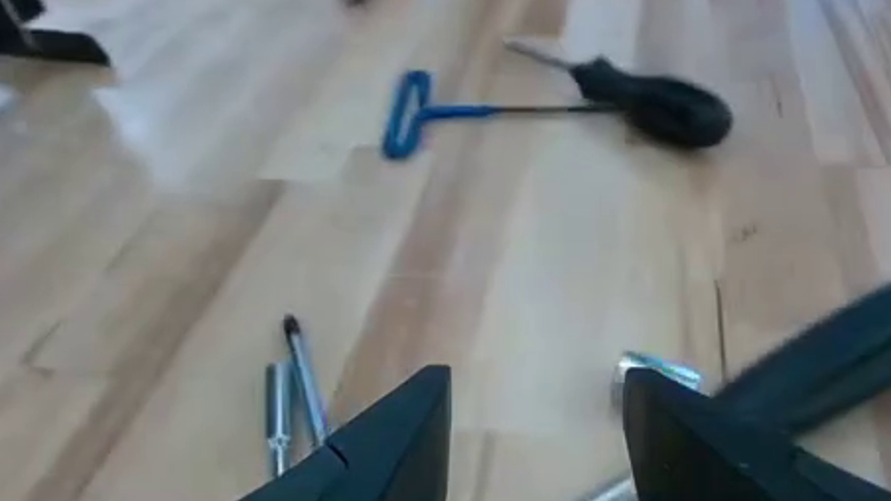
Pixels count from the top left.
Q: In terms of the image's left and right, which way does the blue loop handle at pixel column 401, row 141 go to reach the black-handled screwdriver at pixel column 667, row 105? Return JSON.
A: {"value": "right"}
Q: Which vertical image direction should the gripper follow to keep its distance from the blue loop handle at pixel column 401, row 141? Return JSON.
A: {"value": "down"}
